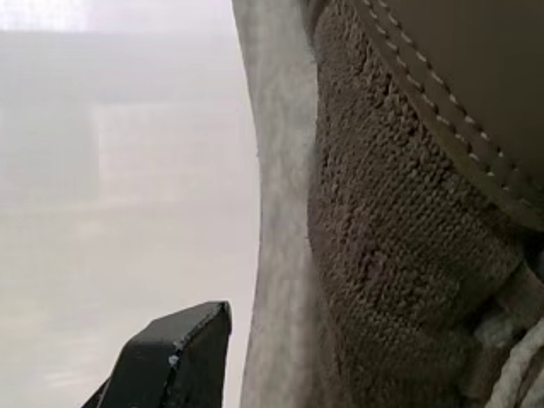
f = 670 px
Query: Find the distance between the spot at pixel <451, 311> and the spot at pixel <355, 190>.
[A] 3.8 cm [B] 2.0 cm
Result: [B] 2.0 cm
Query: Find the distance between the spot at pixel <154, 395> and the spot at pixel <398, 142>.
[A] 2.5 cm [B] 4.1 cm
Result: [B] 4.1 cm
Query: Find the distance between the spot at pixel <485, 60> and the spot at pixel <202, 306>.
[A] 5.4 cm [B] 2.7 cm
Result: [A] 5.4 cm
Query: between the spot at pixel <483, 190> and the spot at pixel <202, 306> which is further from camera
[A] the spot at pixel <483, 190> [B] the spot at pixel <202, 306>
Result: [B] the spot at pixel <202, 306>
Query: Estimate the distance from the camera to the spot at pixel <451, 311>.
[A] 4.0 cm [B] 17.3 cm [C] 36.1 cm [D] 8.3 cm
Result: [D] 8.3 cm
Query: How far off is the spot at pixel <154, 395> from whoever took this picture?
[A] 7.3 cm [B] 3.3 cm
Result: [A] 7.3 cm
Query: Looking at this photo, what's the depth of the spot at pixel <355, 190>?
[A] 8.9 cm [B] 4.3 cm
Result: [A] 8.9 cm
